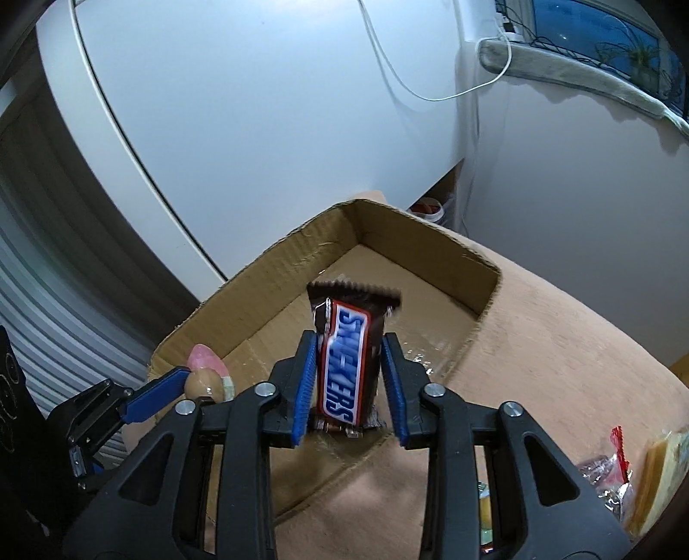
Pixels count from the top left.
Give me the depth of pixel x=365, y=316. 11.2 centimeters
What distance is pixel x=407, y=461 from the camera at? 15.3 centimeters
Which has more distance from the camera: pixel x=163, y=147 or pixel x=357, y=176? Pixel x=357, y=176
Need to know if pixel x=436, y=381 is further from the camera than pixel x=450, y=73. (yes/no) No
how far is it pixel x=407, y=461 to pixel x=436, y=381 6.6 centimeters
How far back from the lens is pixel x=490, y=189? 61.7 centimeters
Estimate how far pixel x=163, y=147 lies from pixel x=365, y=316 in the physical scene. 23.0 centimeters
